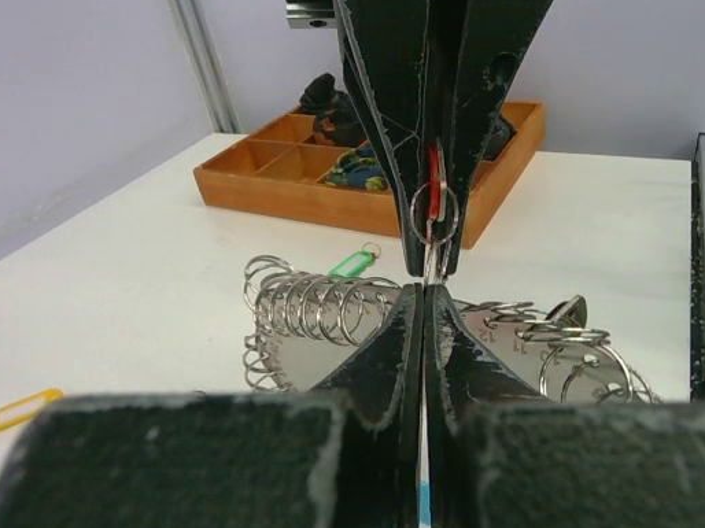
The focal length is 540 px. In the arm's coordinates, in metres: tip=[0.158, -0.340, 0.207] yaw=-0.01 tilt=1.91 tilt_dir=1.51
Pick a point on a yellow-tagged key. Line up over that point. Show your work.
Yellow-tagged key: at (15, 413)
Where the gripper would land: (425, 295)
Error right in the image ≈ -0.337 m
Error up in the image ≈ 0.154 m, ignoring height (the point only appears below the landing spot because of the viewpoint)
Image right, in the arm's axes = (cos(yaw), sin(yaw)) = (cos(-0.01), sin(-0.01)) = (1.000, -0.010)
Image up, in the arm's axes = (-sin(yaw), cos(yaw)) = (0.010, 1.000)
Move = error right × image right + error up × image up = -0.337 × (1.000, -0.010) + 0.154 × (0.010, 1.000) = (-0.335, 0.157) m
Goal = tip + move = (0.158, -0.340) + (-0.335, 0.157) = (-0.177, -0.183) m
Distance to move = √((-0.335)² + 0.157²) = 0.370 m
Lined up to begin with (within 0.02 m)? 0.370 ≥ 0.02, so no
